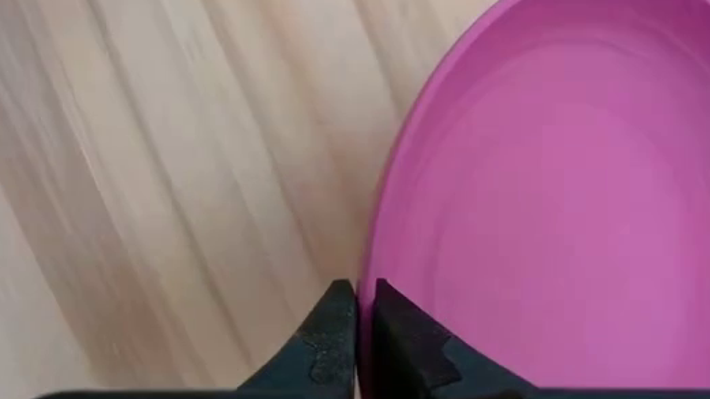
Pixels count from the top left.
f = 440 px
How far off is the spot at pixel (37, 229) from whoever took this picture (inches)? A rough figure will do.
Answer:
about 6 inches
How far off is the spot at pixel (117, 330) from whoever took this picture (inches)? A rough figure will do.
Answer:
about 6 inches
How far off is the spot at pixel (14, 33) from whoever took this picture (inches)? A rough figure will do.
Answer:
about 6 inches
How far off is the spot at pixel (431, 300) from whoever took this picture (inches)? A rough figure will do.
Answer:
about 5 inches
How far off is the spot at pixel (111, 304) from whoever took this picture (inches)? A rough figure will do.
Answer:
about 6 inches
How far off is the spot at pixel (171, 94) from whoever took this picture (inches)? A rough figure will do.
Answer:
about 6 inches
